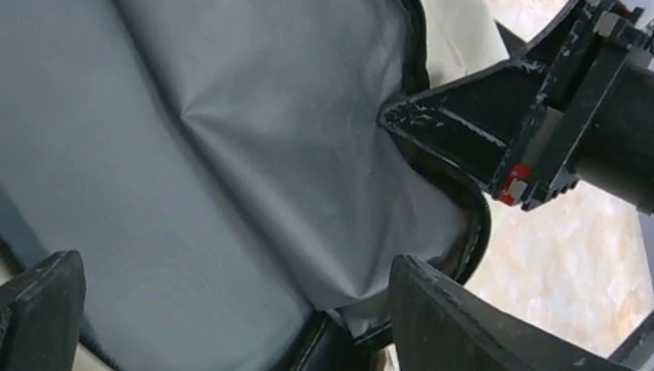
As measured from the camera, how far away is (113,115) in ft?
0.856

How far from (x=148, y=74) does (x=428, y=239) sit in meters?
0.177

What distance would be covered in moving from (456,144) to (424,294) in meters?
0.229

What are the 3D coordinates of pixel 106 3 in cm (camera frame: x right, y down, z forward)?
(-9.4, -7.8, 25.9)

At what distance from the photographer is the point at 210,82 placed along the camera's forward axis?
276 millimetres

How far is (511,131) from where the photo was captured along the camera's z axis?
1.075 ft

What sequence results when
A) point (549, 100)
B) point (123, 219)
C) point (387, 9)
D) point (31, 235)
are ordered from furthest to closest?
point (387, 9), point (549, 100), point (123, 219), point (31, 235)

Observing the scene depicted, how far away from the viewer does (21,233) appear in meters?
0.224

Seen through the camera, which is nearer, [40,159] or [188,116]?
[40,159]

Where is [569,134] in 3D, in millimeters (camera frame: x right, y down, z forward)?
(104, -22, 295)

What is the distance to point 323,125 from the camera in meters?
0.321

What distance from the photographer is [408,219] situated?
35.5 cm

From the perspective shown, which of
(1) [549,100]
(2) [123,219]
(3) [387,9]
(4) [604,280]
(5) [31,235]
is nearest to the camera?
(5) [31,235]

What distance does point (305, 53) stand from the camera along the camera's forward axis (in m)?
0.308

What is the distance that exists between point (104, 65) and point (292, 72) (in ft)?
0.293

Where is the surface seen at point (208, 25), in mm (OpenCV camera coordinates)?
(-52, -70, 272)

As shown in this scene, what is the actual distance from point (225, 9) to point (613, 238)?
49.9 centimetres

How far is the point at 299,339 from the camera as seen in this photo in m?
0.332

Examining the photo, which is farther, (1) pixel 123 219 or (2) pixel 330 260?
(2) pixel 330 260

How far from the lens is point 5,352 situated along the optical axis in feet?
0.305

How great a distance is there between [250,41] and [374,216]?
4.54 inches

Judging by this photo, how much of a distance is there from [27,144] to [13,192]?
2.0 centimetres

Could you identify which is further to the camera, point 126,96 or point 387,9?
point 387,9
